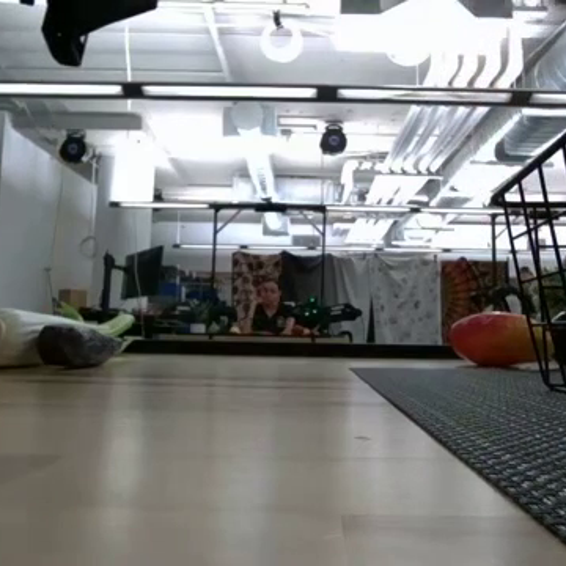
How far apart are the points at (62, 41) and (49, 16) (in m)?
0.026
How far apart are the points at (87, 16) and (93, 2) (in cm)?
1.6
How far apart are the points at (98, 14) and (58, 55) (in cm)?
6.5
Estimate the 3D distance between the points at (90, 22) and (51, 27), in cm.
4.3
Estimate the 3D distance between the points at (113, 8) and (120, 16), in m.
0.007
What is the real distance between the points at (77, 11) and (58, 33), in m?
0.031
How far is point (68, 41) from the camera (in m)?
0.458
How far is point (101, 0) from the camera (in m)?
0.443
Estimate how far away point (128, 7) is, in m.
0.443
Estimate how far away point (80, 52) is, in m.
0.490
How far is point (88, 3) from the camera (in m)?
0.442
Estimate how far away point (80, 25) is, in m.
0.441
